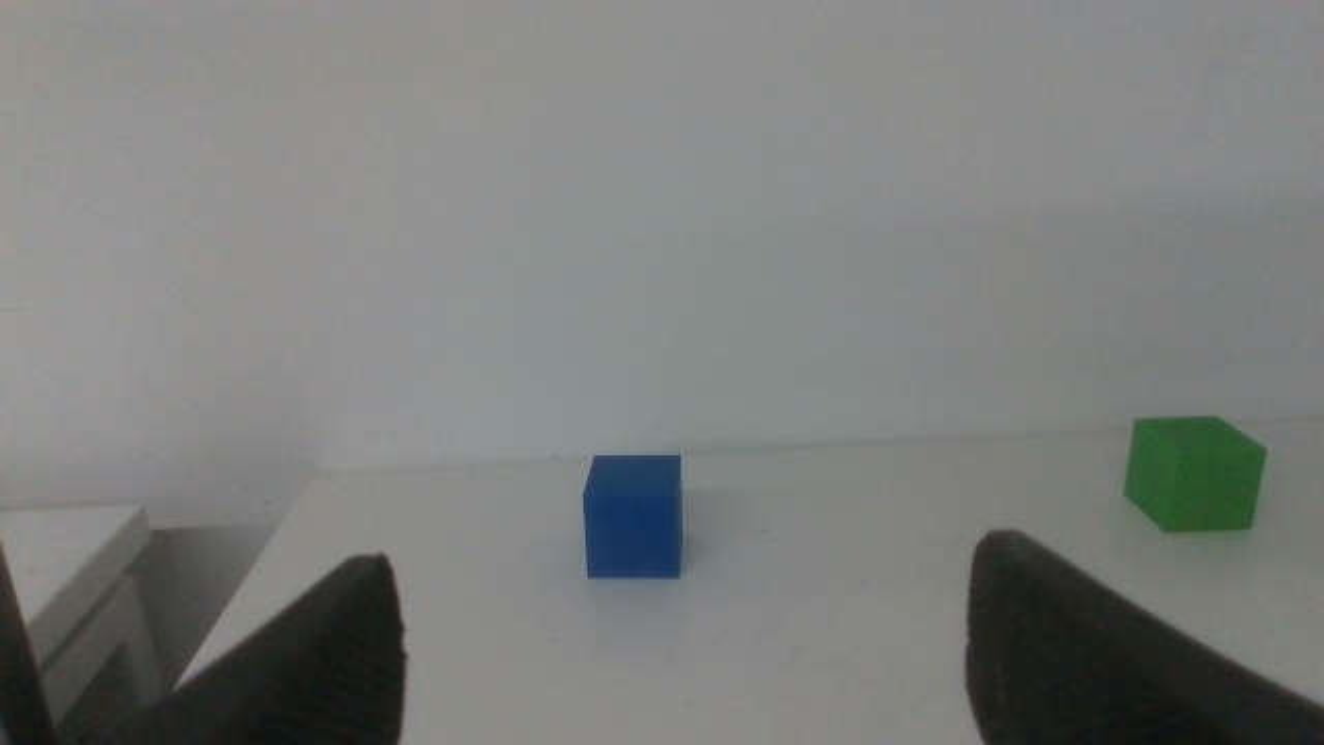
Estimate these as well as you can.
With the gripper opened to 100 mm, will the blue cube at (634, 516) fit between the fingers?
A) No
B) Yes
B) Yes
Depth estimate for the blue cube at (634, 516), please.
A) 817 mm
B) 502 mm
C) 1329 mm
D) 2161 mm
B) 502 mm
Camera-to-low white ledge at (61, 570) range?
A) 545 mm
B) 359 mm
A) 545 mm
